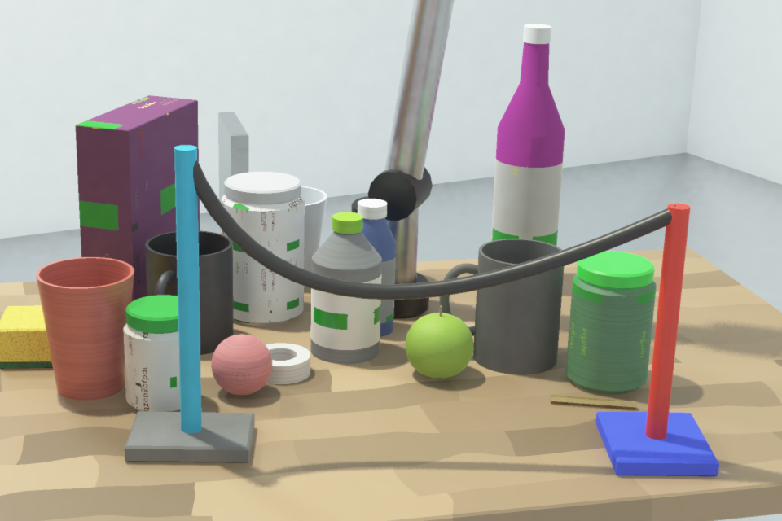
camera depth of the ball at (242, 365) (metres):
1.23
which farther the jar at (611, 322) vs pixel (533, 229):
pixel (533, 229)
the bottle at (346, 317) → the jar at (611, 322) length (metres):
0.26
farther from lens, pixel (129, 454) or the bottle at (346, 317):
bottle at (346, 317)
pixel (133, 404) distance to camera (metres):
1.22
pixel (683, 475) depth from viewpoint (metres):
1.13
